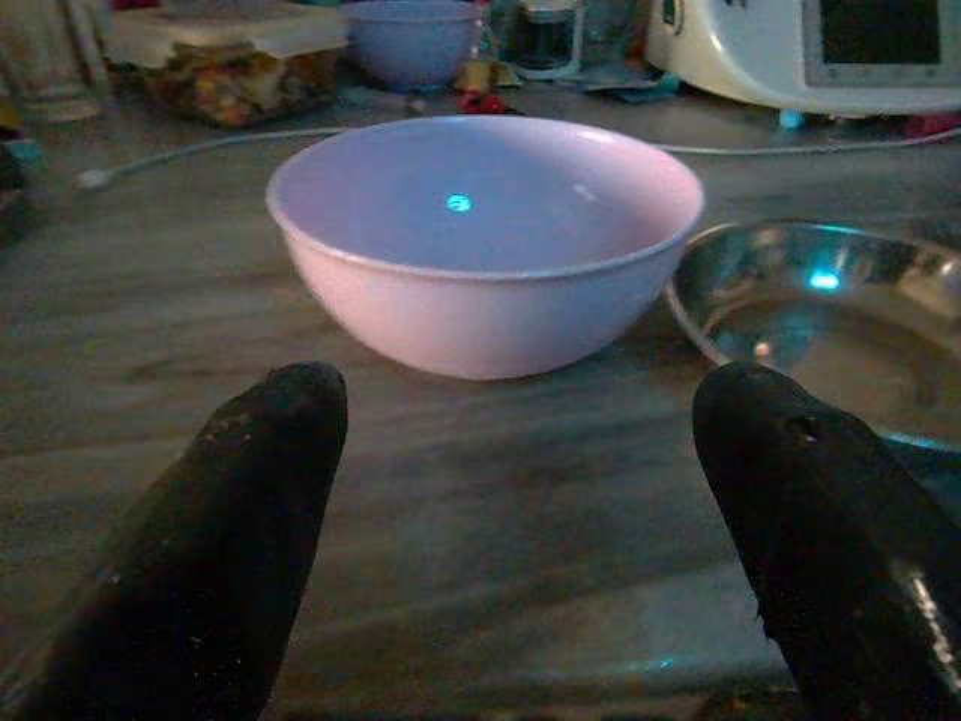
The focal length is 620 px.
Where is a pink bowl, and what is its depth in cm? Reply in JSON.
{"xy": [481, 242], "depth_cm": 24.9}
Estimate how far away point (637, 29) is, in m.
0.58
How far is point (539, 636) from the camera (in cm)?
14.0
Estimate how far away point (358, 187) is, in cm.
23.0
